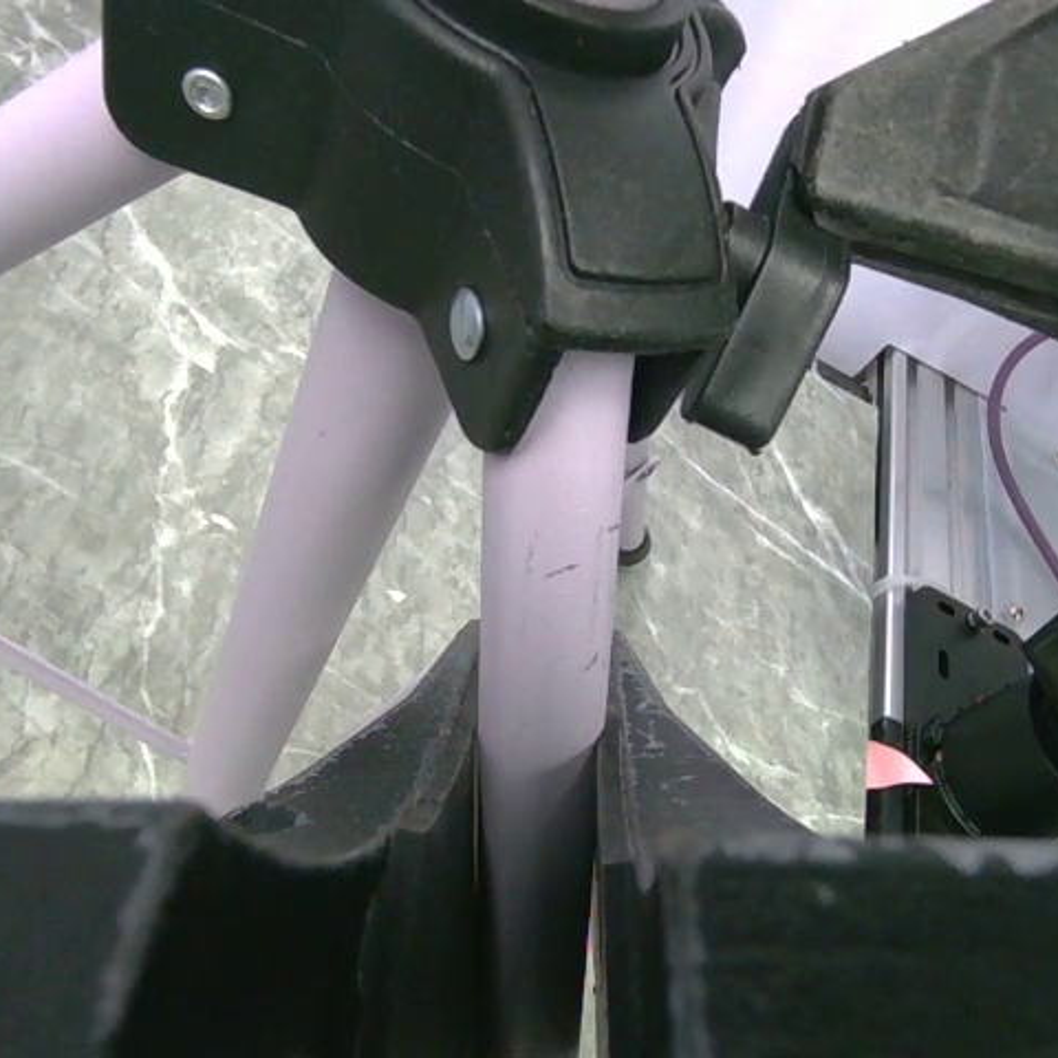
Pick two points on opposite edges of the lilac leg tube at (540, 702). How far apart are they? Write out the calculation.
Physical size ≈ 1.3 cm
Endpoints: (479, 698), (604, 707)
Size in the image = √((604 − 479)² + (707 − 698)²) = 125 px
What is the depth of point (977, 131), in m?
0.10
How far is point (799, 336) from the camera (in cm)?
10.3
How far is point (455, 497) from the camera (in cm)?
39.2
